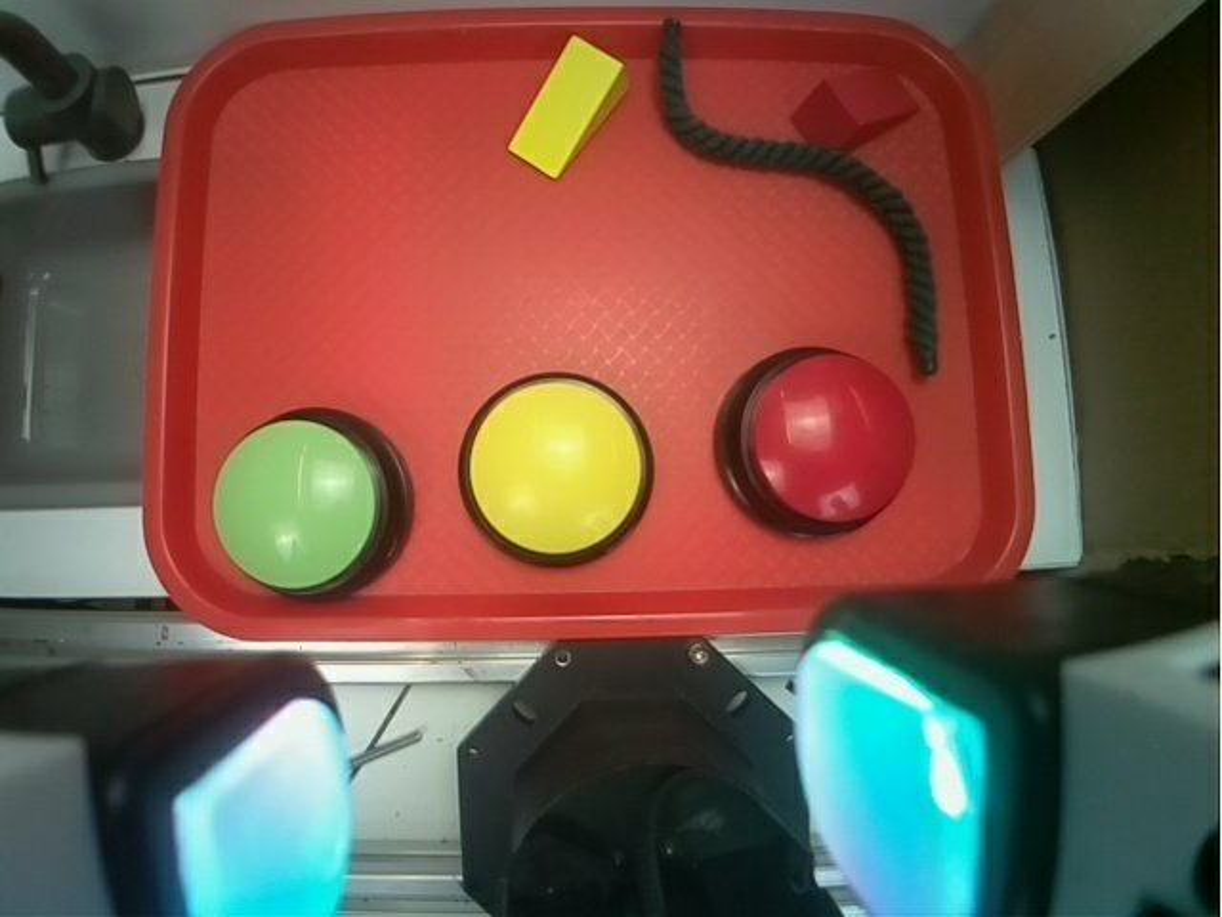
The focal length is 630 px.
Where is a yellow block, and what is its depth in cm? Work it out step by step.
Location: (566, 107)
Opposite edges: (535, 167), (604, 53)
Size in pixels = sqrt((604 - 535)^2 + (167 - 53)^2) = 133 px
Actual size ≈ 6.1 cm
Depth = focal length * actual size / size in pixels = 630 * 6.1 / 133 = 28.9 cm
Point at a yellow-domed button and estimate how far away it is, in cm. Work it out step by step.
Location: (554, 467)
Opposite edges: (489, 402), (622, 536)
Size in pixels = sqrt((622 - 489)^2 + (536 - 402)^2) = 189 px
Actual size ≈ 8.1 cm
Depth = focal length * actual size / size in pixels = 630 * 8.1 / 189 = 27.0 cm
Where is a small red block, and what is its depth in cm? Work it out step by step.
Location: (852, 107)
Opposite edges: (832, 75), (871, 141)
Size in pixels = sqrt((871 - 832)^2 + (141 - 75)^2) = 77 px
Actual size ≈ 3.7 cm
Depth = focal length * actual size / size in pixels = 630 * 3.7 / 77 = 30.3 cm
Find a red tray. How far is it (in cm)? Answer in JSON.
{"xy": [380, 249], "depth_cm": 30.1}
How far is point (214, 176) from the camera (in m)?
0.30
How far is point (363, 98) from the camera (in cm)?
30.6
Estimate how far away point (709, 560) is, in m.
0.29
